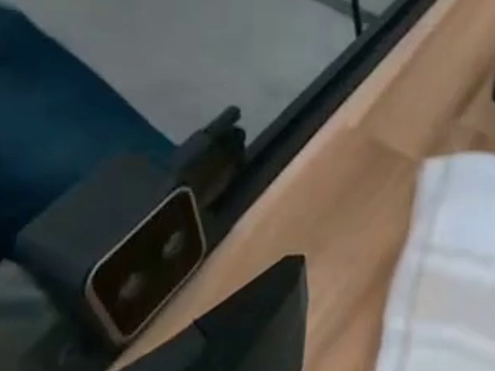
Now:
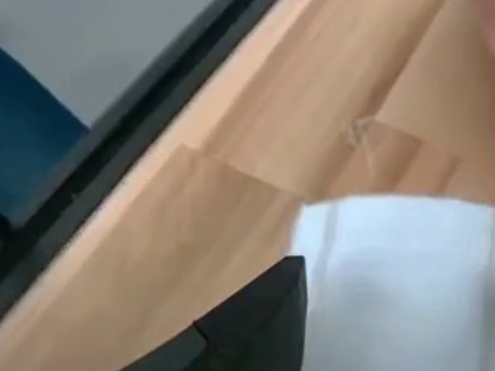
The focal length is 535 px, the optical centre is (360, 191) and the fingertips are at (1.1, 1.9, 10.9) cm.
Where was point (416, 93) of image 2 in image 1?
[485, 107]
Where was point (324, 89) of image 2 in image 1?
[428, 100]
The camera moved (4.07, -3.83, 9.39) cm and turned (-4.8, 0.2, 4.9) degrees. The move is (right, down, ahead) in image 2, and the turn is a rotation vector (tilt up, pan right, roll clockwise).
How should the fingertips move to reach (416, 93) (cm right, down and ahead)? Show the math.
Same point in image 1: (485, 107)
Lens distortion: small
Without the rotation = (485, 107) rotated by (4.8, -0.2, -4.9) degrees = (476, 50)
Disparity in x = 476 − 416 = 60 px
Pixels from centre = 476 − 360 = 116 px
Depth = (focal length × move right − pixels from centre × move ahead) ÷ disparity = (535 × 4.07 − 116 × 9.39) ÷ 60 = (2177.45 − 1089.24) ÷ 60 = 1088.21 ÷ 60 = 18.1 cm
Right of the camera = (x − centre x) × depth ÷ focal length = (416 − 360) × 18.1 ÷ 535 = 1.9 cm
Down from the camera = (y − centre y) × depth ÷ focal length = (93 − 191) × 18.1 ÷ 535 = -3.3 cm
From the fingertips = (right, down, depth) − fingertips = (1.9, -3.3, 18.1) − (1.1, 1.9, 10.9) = (0.8, -5.2, 7.2) cm
Is that point where the fingertips would close? no
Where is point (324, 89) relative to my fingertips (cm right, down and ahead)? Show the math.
Same point in image 1: (428, 100)
Lens distortion: small
Without the rotation = (428, 100) rotated by (4.8, -0.2, -4.9) degrees = (417, 48)
Disparity in x = 417 − 324 = 93 px
Pixels from centre = 417 − 360 = 57 px
Depth = (focal length × move right − pixels from centre × move ahead) ÷ disparity = (535 × 4.07 − 57 × 9.39) ÷ 93 = (2177.45 − 535.23) ÷ 93 = 1642.22 ÷ 93 = 17.7 cm
Right of the camera = (x − centre x) × depth ÷ focal length = (324 − 360) × 17.7 ÷ 535 = -1.2 cm
Down from the camera = (y − centre y) × depth ÷ focal length = (89 − 191) × 17.7 ÷ 535 = -3.4 cm
From the fingertips = (right, down, depth) − fingertips = (-1.2, -3.4, 17.7) − (1.1, 1.9, 10.9) = (-2.3, -5.3, 6.8) cm
Is that point where the fingertips would close? no
